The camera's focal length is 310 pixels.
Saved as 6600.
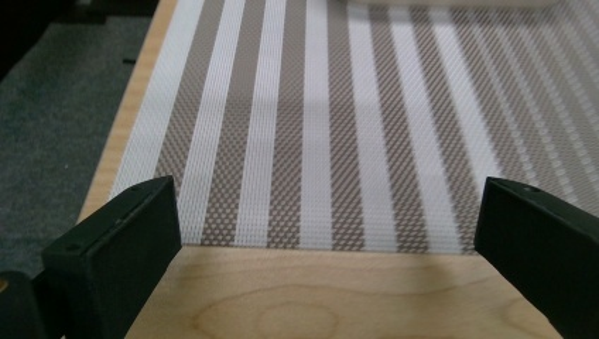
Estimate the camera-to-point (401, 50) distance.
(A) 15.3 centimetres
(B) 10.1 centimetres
(A) 15.3 centimetres
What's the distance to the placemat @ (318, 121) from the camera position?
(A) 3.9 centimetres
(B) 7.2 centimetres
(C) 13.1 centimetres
(C) 13.1 centimetres
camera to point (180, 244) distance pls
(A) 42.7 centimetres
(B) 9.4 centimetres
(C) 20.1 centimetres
(B) 9.4 centimetres
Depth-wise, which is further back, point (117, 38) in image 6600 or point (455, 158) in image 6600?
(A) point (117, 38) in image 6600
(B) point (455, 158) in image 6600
(A) point (117, 38) in image 6600
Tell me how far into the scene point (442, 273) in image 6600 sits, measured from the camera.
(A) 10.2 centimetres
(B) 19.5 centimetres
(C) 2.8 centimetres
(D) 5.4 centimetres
(A) 10.2 centimetres
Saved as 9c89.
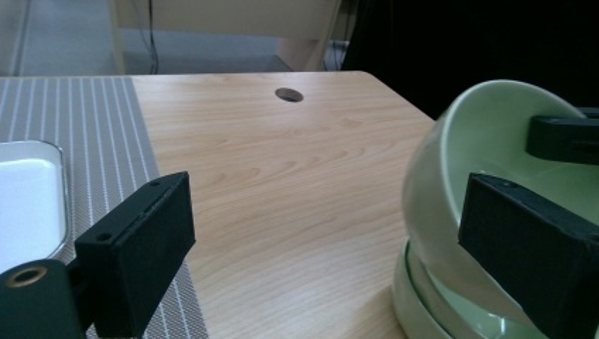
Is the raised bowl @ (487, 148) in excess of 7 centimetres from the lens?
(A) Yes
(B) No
(A) Yes
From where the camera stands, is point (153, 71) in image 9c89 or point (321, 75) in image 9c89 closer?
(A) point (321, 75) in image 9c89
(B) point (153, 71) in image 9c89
(A) point (321, 75) in image 9c89
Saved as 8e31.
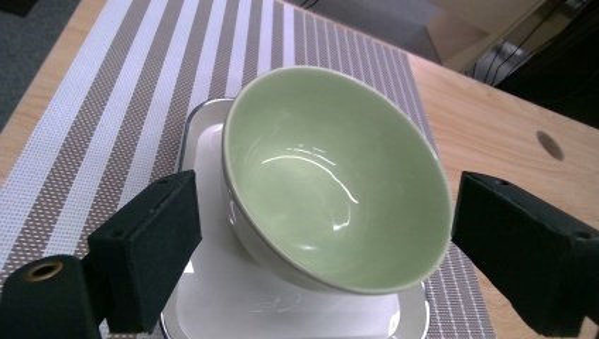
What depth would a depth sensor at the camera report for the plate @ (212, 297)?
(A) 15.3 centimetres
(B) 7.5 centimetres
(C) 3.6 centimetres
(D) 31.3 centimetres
(A) 15.3 centimetres
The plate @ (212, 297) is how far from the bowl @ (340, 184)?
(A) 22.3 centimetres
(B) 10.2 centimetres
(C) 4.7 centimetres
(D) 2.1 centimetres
(B) 10.2 centimetres
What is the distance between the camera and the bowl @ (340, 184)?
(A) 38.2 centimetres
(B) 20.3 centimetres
(B) 20.3 centimetres
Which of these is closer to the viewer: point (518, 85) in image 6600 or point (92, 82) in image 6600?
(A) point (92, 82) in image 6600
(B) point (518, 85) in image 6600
(B) point (518, 85) in image 6600
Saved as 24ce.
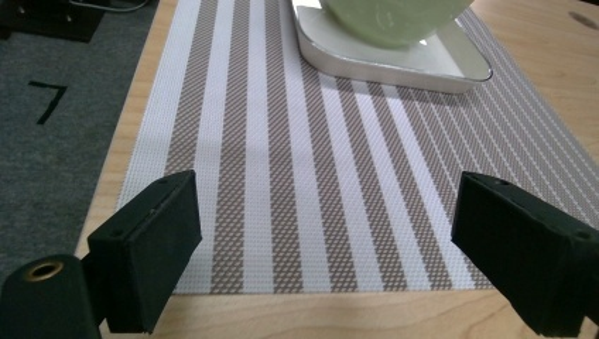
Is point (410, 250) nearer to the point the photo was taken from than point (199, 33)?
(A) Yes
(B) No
(A) Yes
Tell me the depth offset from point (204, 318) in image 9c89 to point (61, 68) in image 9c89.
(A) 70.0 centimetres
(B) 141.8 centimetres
(B) 141.8 centimetres
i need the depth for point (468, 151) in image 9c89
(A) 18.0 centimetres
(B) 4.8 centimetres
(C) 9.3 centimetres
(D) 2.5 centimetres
(A) 18.0 centimetres
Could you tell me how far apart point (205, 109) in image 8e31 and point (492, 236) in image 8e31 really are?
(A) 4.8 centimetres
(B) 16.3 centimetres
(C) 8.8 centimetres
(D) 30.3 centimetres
(B) 16.3 centimetres
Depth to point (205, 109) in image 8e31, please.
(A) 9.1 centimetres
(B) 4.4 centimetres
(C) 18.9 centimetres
(C) 18.9 centimetres
